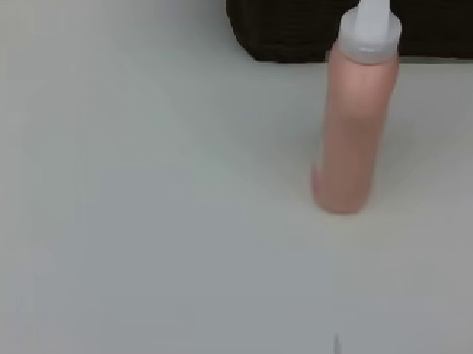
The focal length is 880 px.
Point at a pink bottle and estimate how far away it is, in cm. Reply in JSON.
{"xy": [363, 57], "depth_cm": 39.3}
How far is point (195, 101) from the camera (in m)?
0.523
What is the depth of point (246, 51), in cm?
54.8
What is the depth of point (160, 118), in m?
0.514
